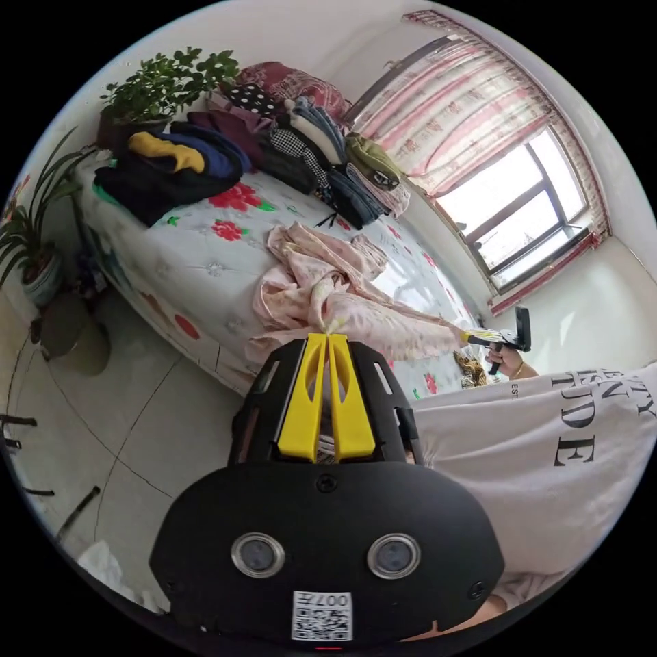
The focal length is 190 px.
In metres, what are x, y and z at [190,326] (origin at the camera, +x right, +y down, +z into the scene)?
(-0.336, -0.018, 0.394)

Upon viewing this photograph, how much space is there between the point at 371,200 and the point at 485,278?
197.0 centimetres

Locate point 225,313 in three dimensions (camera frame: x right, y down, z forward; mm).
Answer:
(-184, -35, 310)

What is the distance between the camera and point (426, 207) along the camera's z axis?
1.495 meters

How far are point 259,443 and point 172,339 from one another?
73.5cm

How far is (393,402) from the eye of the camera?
7.6cm

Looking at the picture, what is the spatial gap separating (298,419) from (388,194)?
37.32 inches

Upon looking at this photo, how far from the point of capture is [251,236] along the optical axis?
1.347 ft

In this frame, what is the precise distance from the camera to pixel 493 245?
1690 millimetres

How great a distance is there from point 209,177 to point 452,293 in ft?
6.317

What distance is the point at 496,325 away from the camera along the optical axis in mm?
1907

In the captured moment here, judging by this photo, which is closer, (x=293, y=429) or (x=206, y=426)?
(x=293, y=429)

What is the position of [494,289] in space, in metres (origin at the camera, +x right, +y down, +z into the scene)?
(2.017, -0.534, 1.805)

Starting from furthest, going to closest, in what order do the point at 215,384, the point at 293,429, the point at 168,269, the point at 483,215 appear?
1. the point at 483,215
2. the point at 215,384
3. the point at 168,269
4. the point at 293,429

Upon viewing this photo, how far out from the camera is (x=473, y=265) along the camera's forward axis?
172.5cm

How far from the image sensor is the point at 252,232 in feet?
1.373

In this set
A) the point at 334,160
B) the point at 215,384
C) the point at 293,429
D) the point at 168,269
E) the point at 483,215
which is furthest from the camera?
the point at 483,215

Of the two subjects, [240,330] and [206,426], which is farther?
[206,426]

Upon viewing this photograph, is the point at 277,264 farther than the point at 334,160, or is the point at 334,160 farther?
the point at 334,160

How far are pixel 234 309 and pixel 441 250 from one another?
2157 mm

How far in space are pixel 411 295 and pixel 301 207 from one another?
1.979ft

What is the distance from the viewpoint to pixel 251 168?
567 millimetres

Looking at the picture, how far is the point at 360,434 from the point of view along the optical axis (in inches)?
2.57
